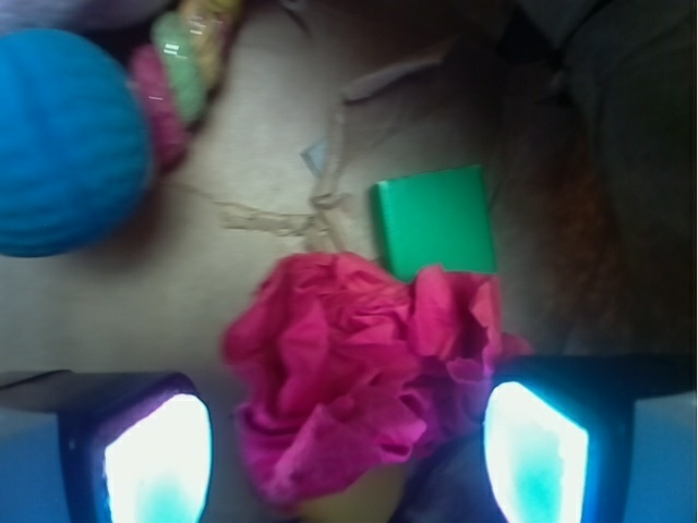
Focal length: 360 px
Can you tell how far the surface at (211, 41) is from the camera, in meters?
Somewhere near 0.087 m.
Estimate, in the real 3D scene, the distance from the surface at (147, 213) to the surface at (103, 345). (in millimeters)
Best guess: 39 mm.
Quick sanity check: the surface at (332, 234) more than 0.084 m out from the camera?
yes
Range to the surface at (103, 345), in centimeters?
I'd say 9.7 cm.
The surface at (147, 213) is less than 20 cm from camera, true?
yes
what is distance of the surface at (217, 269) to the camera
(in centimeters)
The surface at (217, 269) sits about 10.3 cm away.
